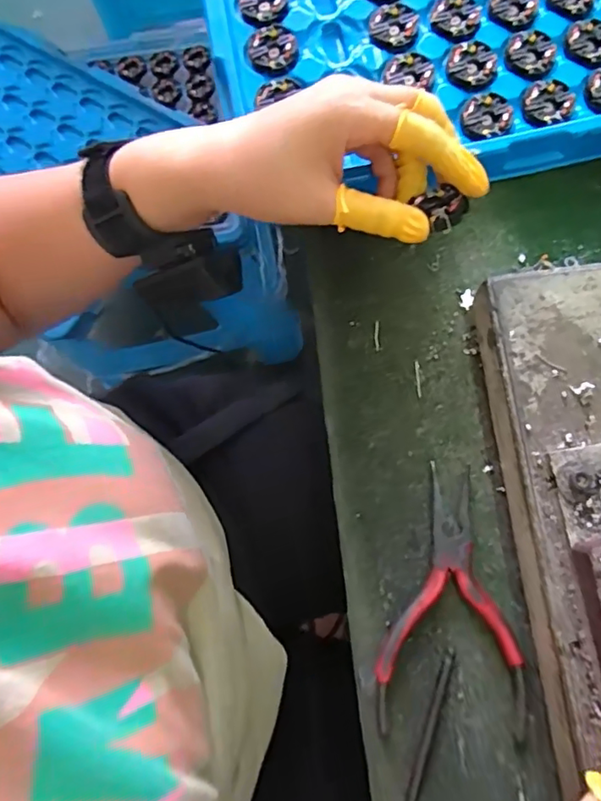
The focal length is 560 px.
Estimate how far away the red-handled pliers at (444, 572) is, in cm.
27.9
